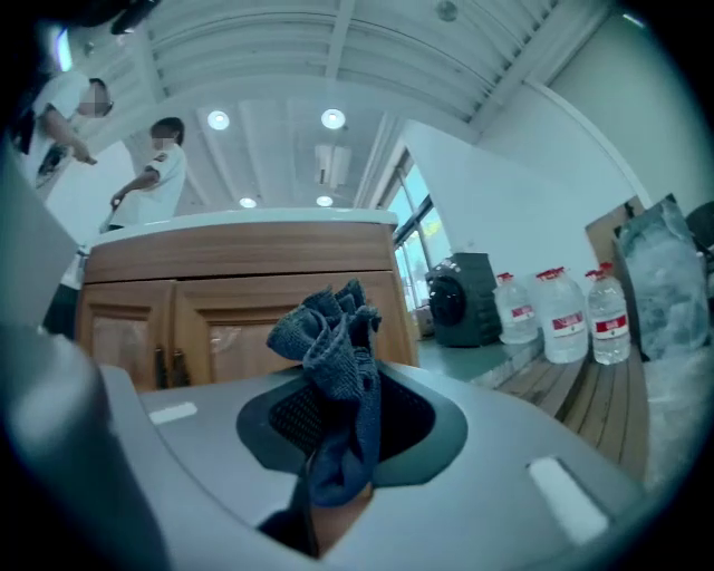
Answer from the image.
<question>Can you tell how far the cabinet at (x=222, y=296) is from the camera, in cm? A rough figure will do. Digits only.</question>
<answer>16</answer>
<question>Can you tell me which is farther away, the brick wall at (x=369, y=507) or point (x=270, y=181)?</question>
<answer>brick wall not found</answer>
